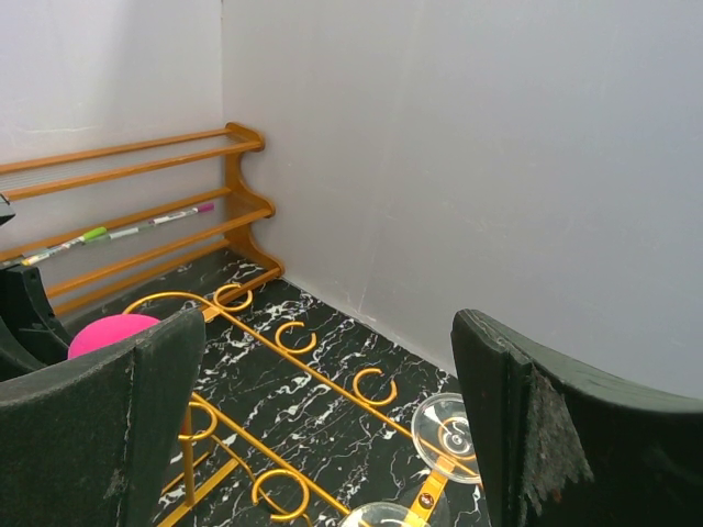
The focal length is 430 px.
Prompt: How far back from the lens is the spot at pixel [659, 367] in cm? Reply in plain English.
Response: Looks like 63.7cm.

Prompt: What's the range from the camera to the spot at pixel [527, 74] in cm? Reply in plain English.
Response: Looks like 58.2cm.

Prompt: Depth of the spot at pixel [395, 43] from the viewer in cm? Reply in plain English.
Response: Maybe 65.9cm.

Prompt: How much more distant than the spot at pixel [53, 506] is the spot at pixel [212, 423] in cm? Reply in plain English.
Response: The spot at pixel [212, 423] is 56.7cm farther back.

Prompt: Estimate the distance between the camera and the spot at pixel [547, 251]. In cm, please. Reply in plain English.
Response: 66.2cm or so.

Prompt: What distance is there between the spot at pixel [527, 74] and the spot at pixel [53, 506] in cm? Reply in plain English.
Response: Roughly 66.0cm in a straight line.

Prompt: Find the depth of the spot at pixel [44, 175]. In cm, please. Reply in plain English.
Response: Its depth is about 64.7cm.

